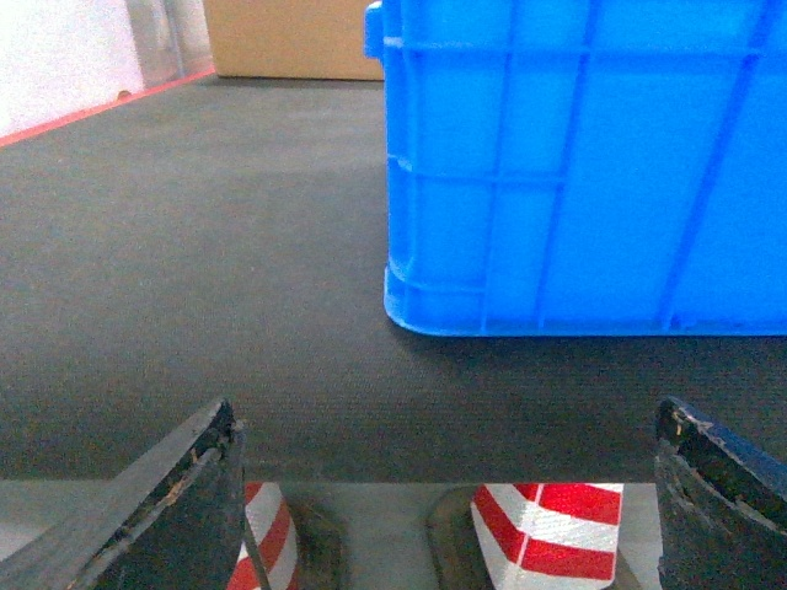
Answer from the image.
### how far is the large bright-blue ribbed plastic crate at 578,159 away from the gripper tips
14.3 cm

